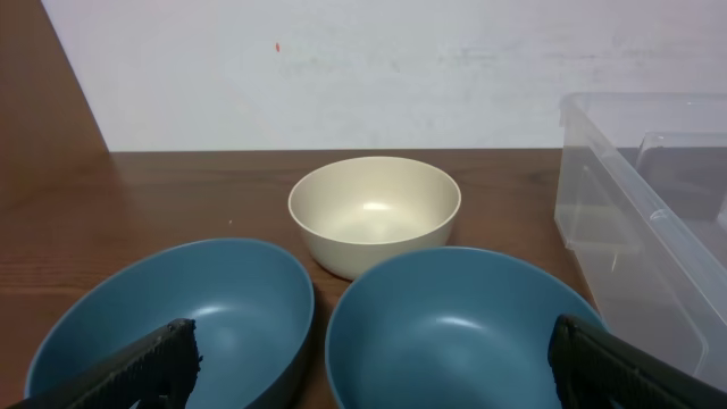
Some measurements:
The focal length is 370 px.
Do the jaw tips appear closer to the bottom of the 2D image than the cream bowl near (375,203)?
Yes.
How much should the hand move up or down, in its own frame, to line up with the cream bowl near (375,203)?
4.9 inches down.
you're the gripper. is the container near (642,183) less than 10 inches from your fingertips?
Yes.
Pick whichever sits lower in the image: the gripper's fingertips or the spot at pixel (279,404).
The spot at pixel (279,404).
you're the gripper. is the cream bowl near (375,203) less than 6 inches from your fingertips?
No.
